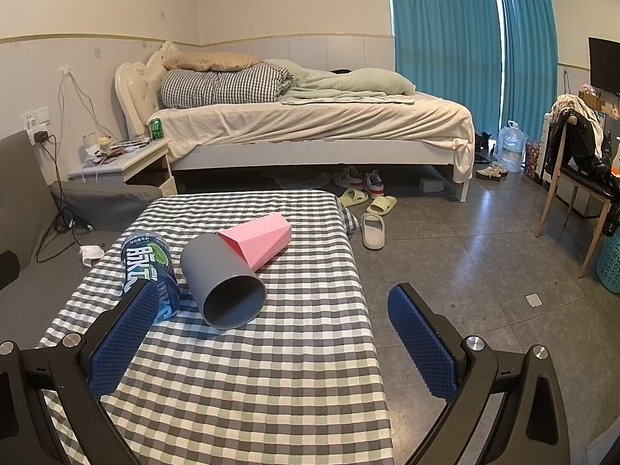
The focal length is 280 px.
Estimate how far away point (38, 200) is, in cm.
77.9
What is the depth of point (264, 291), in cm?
26.8
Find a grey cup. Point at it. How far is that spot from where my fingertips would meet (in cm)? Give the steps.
Where the fingertips would meet: pixel (277, 278), depth ≈ 12.9 cm
Grey cup: pixel (215, 269), depth ≈ 26.1 cm
Forward = object depth - fingertip depth = 26.1 - 12.9 = 13.2 cm
Right of the fingertips ≈ -5.9 cm
Down from the fingertips ≈ 2.9 cm
Straight-line distance = √(forward² + right² + down²) = √(13.2² + (-5.9)² + 2.9²) = 14.7 cm
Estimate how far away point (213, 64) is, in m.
1.65
